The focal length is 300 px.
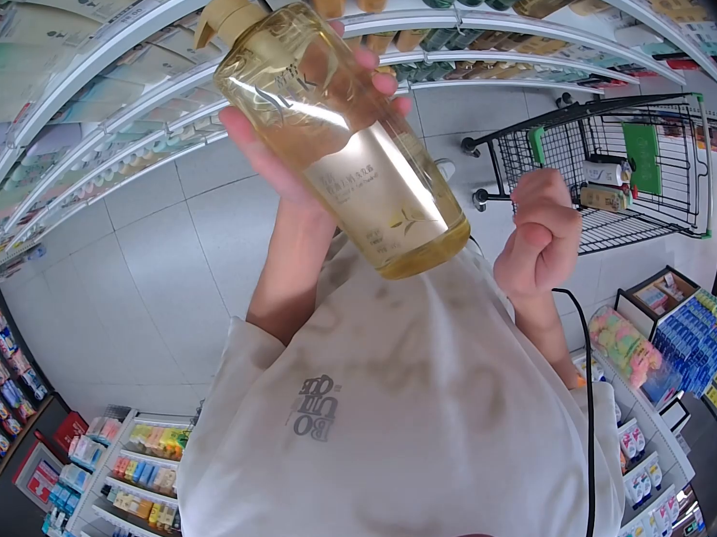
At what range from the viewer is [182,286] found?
150.7 cm

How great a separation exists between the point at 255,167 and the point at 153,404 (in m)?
2.916

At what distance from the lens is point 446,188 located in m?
0.209

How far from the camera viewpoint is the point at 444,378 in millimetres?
205

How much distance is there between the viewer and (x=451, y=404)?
18.7 centimetres

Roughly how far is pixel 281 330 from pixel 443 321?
0.173 metres

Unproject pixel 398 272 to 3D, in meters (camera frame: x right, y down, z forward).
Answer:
(0.030, 0.003, 0.226)

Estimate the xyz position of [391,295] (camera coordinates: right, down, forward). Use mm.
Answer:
(34, 27, 302)

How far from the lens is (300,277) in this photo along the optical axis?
0.961 ft

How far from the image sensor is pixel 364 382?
21.4 centimetres

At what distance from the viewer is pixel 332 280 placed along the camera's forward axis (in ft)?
1.229

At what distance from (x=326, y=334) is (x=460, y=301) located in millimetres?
138

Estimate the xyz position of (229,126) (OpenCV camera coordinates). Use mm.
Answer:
(-80, -90, 159)

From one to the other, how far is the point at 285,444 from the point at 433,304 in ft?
0.578

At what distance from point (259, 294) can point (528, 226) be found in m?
0.262

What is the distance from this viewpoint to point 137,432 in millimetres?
1963

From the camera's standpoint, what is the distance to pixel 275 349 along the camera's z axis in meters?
0.277
